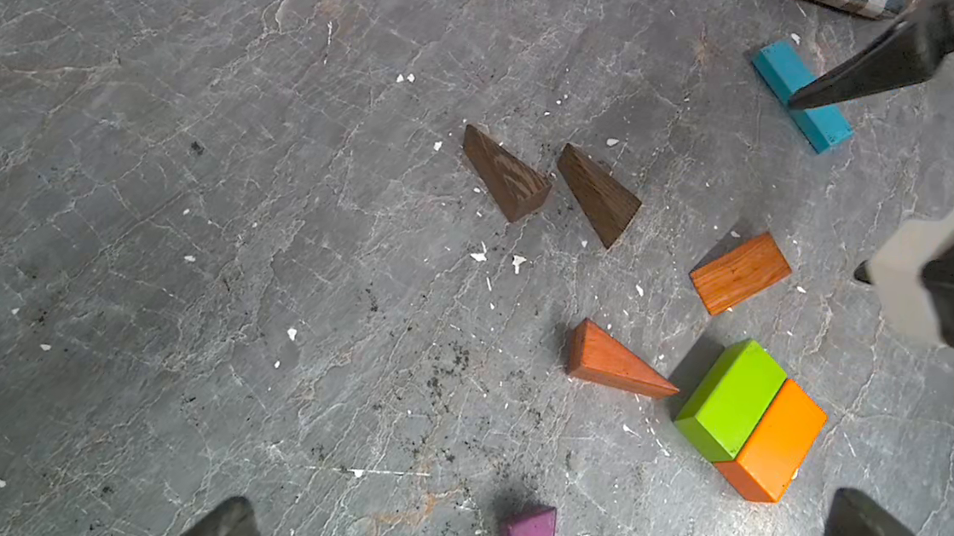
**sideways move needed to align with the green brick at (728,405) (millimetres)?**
About 104 millimetres right.

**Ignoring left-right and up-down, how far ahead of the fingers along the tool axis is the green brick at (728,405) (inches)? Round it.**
The green brick at (728,405): 7 inches.

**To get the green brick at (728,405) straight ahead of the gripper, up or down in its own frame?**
You'd move down.

